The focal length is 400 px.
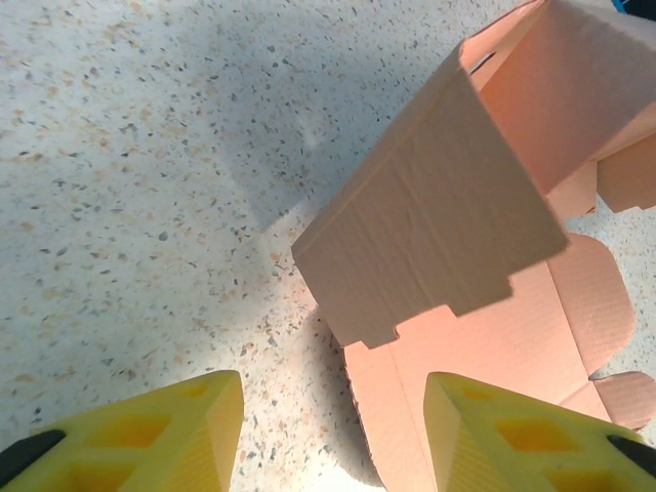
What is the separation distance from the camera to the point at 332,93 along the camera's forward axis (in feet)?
0.682

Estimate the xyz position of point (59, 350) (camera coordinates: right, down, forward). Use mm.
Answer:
(-83, 32, 122)

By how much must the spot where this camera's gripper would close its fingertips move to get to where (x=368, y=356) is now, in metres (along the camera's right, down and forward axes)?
(0.016, 0.012, 0.074)

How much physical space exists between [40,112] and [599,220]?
36.5cm

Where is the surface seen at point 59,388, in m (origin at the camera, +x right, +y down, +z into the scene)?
(-0.081, 0.043, 0.120)

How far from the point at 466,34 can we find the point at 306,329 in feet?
0.833

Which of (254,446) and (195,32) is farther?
(195,32)

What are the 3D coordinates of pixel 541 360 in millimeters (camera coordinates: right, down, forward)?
(123, 66, 228)

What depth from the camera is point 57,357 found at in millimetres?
121

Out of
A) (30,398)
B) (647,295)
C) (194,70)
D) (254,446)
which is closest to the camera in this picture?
(30,398)

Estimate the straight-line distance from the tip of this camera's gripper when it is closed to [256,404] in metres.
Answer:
0.066

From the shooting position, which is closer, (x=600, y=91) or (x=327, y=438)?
(x=600, y=91)

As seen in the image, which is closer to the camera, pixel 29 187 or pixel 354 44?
pixel 29 187

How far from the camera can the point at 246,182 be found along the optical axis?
0.556 ft

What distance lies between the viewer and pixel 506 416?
6.9 cm

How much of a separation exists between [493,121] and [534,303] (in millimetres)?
192

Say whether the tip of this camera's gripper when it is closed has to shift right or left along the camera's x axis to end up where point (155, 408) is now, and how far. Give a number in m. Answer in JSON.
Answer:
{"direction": "left", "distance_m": 0.032}

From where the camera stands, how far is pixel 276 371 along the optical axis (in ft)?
0.507

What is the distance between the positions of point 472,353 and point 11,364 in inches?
7.42

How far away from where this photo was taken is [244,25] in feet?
0.626

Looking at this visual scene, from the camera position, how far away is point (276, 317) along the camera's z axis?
0.160m

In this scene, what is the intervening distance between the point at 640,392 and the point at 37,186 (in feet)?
1.094

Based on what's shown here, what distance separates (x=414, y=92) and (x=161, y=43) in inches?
5.68

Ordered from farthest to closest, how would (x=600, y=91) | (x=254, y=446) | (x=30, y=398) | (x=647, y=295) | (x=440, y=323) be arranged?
(x=647, y=295) → (x=440, y=323) → (x=254, y=446) → (x=30, y=398) → (x=600, y=91)

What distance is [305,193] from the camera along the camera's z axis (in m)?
0.183

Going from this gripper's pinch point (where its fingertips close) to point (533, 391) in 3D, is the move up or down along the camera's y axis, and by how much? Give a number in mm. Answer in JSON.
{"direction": "down", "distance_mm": 47}

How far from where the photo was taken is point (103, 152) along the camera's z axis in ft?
0.471
